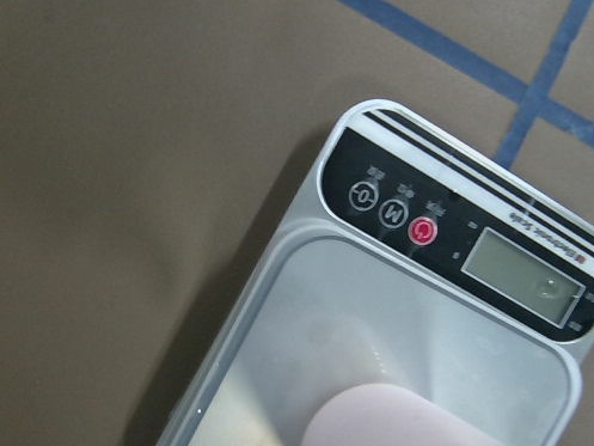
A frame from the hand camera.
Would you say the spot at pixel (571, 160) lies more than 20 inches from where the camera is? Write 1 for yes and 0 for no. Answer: 0
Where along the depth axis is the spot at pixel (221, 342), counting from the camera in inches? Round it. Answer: 8 inches.
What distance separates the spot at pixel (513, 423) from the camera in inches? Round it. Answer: 9 inches.
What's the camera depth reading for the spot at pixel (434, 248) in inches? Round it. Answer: 9 inches.
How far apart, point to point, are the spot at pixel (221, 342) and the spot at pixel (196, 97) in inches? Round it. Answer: 4 inches.
